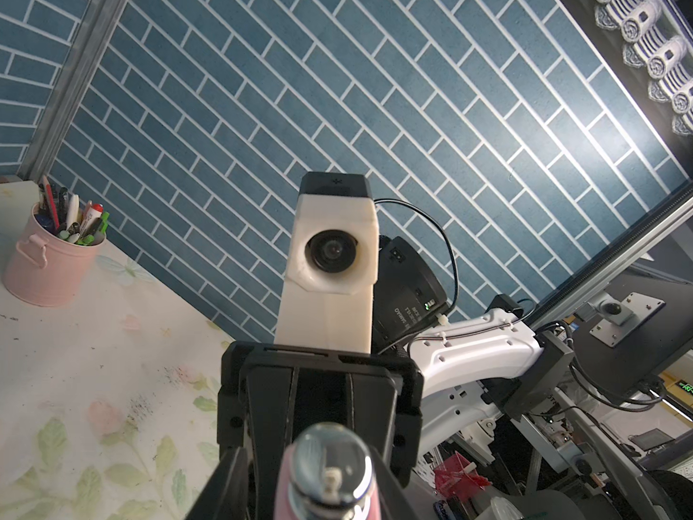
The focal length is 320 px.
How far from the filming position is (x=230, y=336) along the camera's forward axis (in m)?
0.727

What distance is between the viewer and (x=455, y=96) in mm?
625

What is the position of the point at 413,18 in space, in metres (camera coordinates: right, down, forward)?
(0.108, -0.386, 0.585)

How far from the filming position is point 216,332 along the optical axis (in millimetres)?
659

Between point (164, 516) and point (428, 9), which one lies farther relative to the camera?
point (428, 9)

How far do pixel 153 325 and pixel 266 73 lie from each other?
1.586ft

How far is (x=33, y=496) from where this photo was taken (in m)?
0.265

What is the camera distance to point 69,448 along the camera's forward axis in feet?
1.029

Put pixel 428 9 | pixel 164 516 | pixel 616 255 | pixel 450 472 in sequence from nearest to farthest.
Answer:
pixel 164 516
pixel 428 9
pixel 616 255
pixel 450 472

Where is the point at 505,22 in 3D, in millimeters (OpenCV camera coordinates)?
(259, -373, 599)

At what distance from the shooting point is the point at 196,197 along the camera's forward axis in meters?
0.639

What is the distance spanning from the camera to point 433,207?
679mm

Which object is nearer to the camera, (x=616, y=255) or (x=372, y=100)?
(x=372, y=100)

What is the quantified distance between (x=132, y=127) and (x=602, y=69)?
86.4cm

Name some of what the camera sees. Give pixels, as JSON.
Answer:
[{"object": "knob", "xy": [329, 458]}]

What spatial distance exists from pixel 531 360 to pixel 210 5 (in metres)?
0.712

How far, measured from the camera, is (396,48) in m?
0.595

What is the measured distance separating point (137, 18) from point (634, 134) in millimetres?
923
